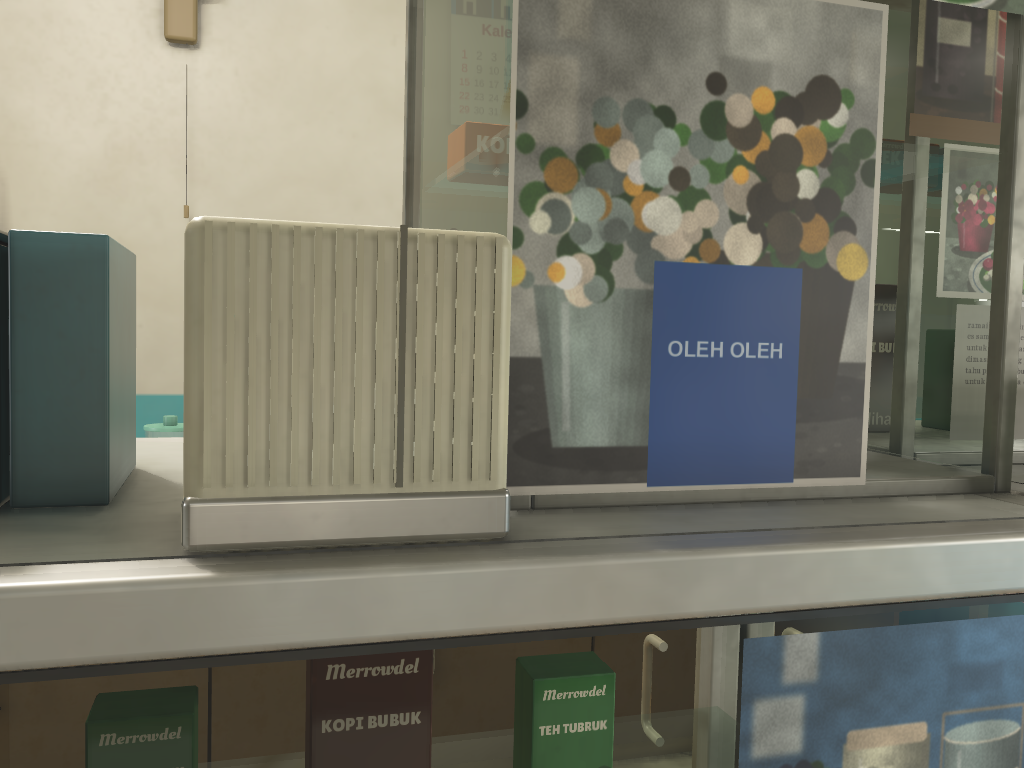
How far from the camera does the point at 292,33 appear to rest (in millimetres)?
3020

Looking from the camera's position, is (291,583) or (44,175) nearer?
(291,583)

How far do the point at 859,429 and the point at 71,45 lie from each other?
117.28 inches

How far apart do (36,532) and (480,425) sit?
213 millimetres

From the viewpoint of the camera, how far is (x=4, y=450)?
1.535ft

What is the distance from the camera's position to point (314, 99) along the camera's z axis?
305.4 centimetres

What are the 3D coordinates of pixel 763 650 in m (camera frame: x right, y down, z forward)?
(0.121, 0.128, 0.434)

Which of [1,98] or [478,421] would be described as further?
[1,98]

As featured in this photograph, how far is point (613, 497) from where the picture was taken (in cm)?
51.6

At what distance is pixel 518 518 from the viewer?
48.0 centimetres

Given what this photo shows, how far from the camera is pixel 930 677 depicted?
46.5cm

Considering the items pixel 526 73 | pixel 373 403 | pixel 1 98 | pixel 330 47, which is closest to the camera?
pixel 373 403

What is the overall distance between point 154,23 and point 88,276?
281.4cm

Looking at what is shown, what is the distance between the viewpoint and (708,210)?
0.521m

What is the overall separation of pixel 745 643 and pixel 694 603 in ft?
0.114

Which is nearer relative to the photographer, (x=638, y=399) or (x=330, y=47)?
(x=638, y=399)

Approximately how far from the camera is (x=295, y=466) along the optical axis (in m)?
0.392

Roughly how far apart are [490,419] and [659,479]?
0.481 feet

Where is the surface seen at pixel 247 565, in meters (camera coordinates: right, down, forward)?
(-0.109, 0.075, 0.373)

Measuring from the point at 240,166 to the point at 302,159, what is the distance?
0.670ft

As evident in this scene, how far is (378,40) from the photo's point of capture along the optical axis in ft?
10.184

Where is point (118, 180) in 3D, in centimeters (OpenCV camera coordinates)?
(-126.1, -65.2, 289.3)

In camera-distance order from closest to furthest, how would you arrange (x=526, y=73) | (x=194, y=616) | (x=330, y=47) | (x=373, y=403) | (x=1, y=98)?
1. (x=194, y=616)
2. (x=373, y=403)
3. (x=526, y=73)
4. (x=1, y=98)
5. (x=330, y=47)
